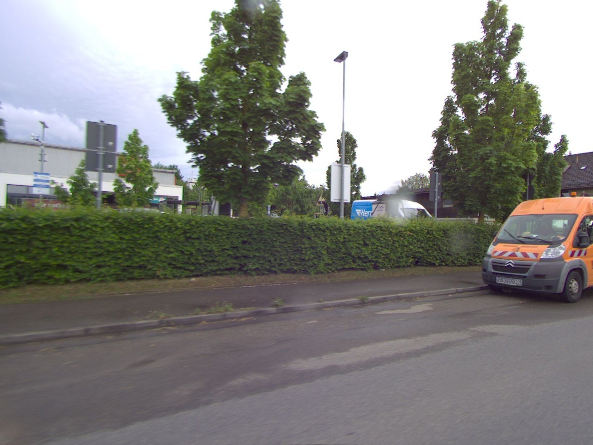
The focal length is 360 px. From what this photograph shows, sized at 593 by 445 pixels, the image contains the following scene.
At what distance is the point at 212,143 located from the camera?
9456mm

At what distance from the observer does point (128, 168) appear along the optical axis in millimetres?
24879

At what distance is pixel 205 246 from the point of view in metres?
9.17

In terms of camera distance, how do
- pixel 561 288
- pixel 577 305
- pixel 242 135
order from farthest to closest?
pixel 242 135, pixel 561 288, pixel 577 305

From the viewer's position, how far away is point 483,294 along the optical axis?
8.42m

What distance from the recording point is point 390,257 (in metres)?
11.8

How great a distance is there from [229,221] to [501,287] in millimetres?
7531

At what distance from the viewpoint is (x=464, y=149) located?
44.6ft

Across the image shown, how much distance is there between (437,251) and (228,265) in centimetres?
748

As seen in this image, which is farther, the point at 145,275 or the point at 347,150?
the point at 347,150

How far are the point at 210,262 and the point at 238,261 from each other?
2.68ft

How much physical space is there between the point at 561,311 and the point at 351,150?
2885 centimetres

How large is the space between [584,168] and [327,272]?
4412 centimetres

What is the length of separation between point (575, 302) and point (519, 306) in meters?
1.56

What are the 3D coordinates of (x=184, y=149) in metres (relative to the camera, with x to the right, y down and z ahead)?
(-2.89, -1.82, 9.65)

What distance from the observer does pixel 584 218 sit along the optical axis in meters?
8.09

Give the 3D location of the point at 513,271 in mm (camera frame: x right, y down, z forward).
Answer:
(5138, 1104, 8320)

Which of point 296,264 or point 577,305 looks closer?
point 577,305

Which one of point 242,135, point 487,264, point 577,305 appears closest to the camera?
point 577,305

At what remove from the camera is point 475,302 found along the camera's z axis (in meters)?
7.55

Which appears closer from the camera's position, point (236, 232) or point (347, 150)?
point (236, 232)

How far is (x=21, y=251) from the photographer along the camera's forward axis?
7530 millimetres

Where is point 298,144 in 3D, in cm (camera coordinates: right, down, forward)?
(6, -178, 871)
